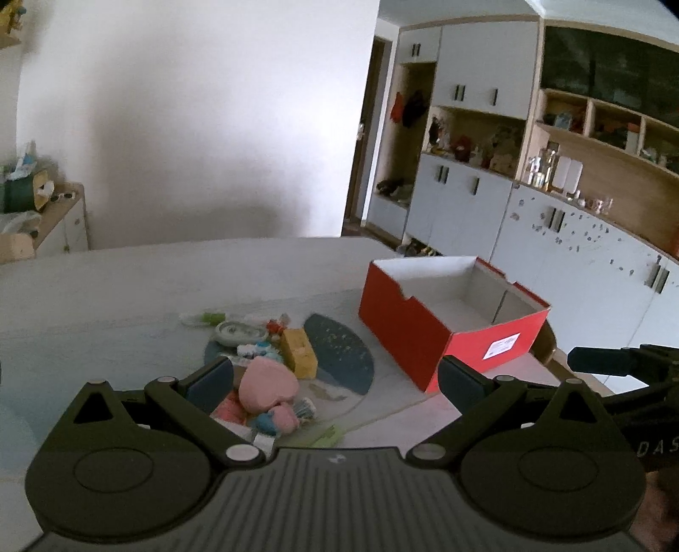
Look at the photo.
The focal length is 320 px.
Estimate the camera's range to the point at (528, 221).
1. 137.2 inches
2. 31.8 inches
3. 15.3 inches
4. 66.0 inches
4. 66.0 inches
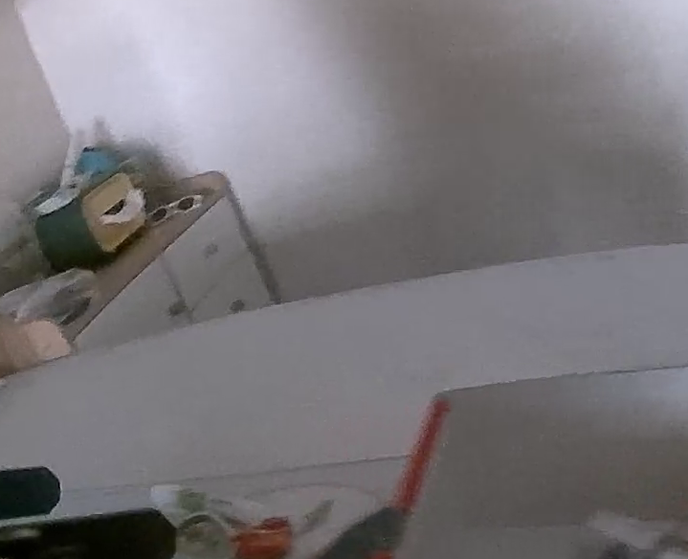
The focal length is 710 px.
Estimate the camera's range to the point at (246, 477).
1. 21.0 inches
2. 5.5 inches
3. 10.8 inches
1. 21.0 inches
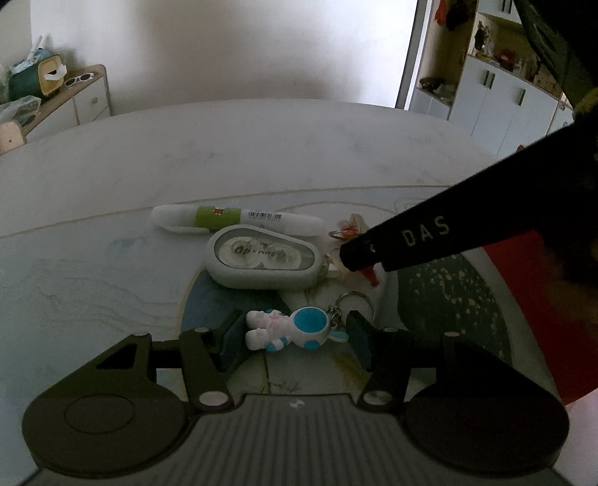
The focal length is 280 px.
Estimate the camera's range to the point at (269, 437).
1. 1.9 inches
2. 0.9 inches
1. 1.9 inches
